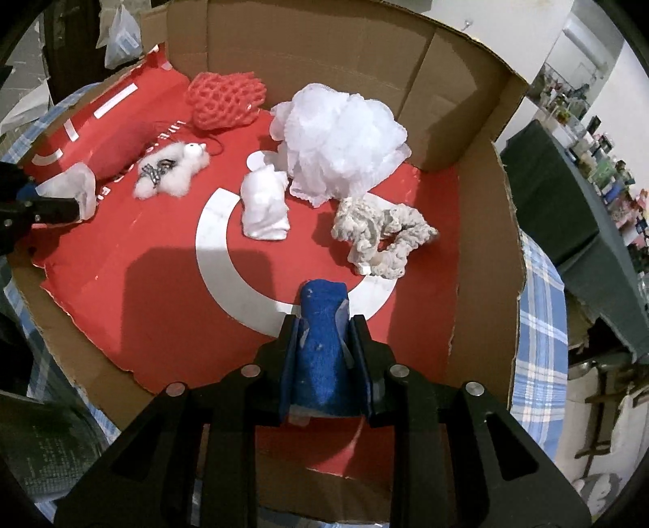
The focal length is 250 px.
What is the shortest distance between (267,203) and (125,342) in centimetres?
11.6

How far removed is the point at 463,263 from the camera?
0.433 feet

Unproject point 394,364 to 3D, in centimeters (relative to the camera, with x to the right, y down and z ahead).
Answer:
(2.5, 3.7, 7.9)

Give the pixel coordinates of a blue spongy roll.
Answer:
[323,349]

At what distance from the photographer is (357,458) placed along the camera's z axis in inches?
3.81

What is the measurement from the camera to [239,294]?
13.2 cm

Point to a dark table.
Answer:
[568, 194]

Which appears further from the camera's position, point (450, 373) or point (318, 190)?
point (318, 190)

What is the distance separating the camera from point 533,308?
0.562 ft

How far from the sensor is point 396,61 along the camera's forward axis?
0.146 m

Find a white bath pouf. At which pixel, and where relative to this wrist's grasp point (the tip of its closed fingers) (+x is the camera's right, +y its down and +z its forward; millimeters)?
[341, 137], offset (10, -108, 6)

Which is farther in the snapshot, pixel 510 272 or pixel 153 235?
pixel 153 235

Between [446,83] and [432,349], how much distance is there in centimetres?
19.0

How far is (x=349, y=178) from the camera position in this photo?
14.4cm

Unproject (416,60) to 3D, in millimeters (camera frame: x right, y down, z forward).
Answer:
(73, -153, 138)

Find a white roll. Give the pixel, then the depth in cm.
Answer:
(264, 204), 13.9 cm

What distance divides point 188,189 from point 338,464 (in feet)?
0.629

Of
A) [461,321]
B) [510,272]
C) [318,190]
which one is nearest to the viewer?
[510,272]

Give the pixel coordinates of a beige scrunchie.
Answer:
(381, 233)

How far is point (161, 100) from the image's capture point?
0.618 feet

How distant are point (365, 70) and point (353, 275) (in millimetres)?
166

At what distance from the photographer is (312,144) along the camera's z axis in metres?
0.138
